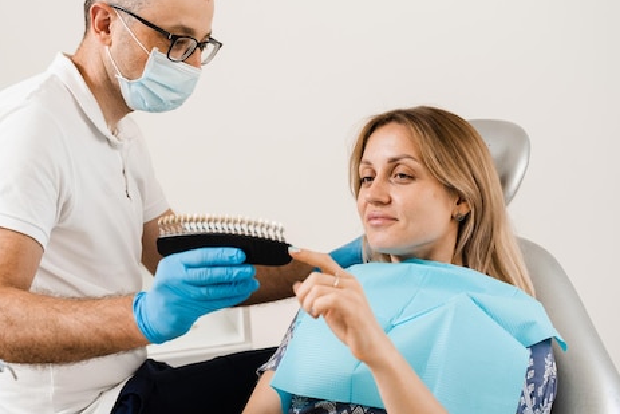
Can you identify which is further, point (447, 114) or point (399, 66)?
point (399, 66)

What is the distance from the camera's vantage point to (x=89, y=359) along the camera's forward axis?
138 centimetres

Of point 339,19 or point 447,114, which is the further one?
point 339,19

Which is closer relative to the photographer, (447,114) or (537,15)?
(447,114)

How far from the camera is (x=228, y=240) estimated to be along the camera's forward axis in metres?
1.19

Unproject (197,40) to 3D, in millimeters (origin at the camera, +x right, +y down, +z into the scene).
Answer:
(-223, -329, 1660)

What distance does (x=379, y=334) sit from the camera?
44.0 inches

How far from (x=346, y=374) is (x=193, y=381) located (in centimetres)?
36

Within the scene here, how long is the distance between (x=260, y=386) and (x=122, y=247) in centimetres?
37

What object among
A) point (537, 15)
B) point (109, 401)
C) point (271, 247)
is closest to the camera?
point (271, 247)

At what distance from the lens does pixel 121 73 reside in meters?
1.63

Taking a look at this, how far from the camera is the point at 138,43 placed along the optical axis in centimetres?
161

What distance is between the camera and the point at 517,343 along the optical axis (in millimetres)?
1300

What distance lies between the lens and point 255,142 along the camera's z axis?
9.47 ft

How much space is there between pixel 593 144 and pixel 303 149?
3.04ft

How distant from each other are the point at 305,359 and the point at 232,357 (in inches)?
13.0

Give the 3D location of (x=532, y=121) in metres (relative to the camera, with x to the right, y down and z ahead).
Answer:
(0.70, -0.27, 2.71)

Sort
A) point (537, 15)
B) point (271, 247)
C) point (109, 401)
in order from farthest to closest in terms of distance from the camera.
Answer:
1. point (537, 15)
2. point (109, 401)
3. point (271, 247)

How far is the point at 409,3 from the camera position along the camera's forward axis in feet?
8.99

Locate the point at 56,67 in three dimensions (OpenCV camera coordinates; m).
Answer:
(-0.48, -0.27, 1.58)

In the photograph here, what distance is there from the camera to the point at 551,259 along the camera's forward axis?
5.43ft

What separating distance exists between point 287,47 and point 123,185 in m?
1.33

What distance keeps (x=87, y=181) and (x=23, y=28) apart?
1677mm
